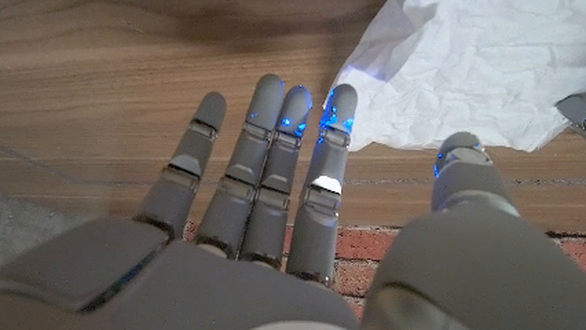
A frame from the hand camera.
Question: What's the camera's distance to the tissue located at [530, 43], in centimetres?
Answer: Approximately 19.0cm

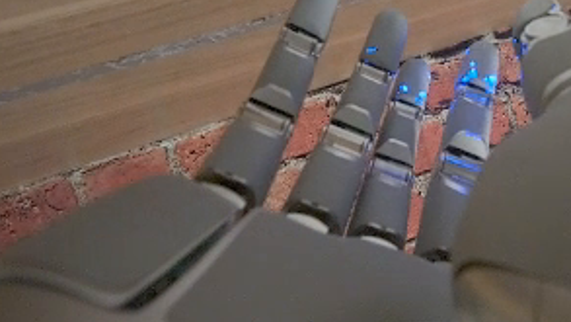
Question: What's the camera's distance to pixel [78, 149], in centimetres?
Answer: Approximately 48.1cm

